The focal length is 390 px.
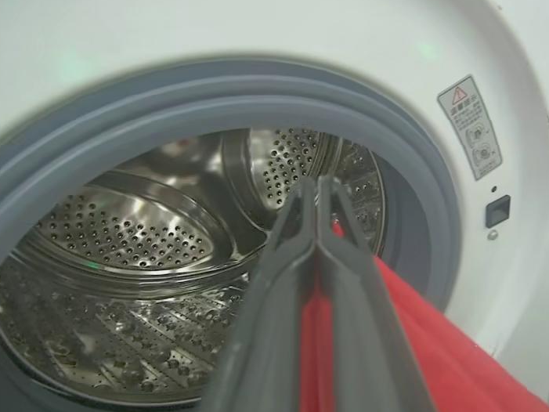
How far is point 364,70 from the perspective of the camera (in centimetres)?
17.6

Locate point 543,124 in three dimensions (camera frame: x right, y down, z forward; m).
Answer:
(0.173, -0.052, 0.226)

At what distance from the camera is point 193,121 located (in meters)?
0.166

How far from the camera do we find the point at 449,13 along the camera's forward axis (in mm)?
170

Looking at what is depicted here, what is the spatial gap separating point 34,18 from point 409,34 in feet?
0.496

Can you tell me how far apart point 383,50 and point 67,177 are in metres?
0.147

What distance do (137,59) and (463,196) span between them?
204 millimetres

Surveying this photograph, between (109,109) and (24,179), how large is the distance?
0.142 ft

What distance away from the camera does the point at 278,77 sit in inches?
6.47

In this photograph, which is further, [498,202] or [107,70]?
[498,202]

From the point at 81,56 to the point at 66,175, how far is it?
0.047 m

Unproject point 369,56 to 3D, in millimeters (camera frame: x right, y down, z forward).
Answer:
(44, -70, 173)

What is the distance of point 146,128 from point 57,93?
3.3cm

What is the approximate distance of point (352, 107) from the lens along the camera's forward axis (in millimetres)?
182

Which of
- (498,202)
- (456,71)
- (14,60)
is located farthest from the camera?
(498,202)

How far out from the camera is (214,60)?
6.30 inches

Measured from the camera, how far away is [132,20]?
0.143m

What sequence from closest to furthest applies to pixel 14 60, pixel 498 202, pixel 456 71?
pixel 14 60, pixel 456 71, pixel 498 202

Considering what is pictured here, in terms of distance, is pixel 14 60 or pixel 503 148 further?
pixel 503 148

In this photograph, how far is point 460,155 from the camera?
22.0 cm

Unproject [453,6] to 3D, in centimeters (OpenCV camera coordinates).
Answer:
(8.5, -9.5, 16.8)

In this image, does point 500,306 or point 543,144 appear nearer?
point 543,144

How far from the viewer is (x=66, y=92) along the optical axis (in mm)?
151
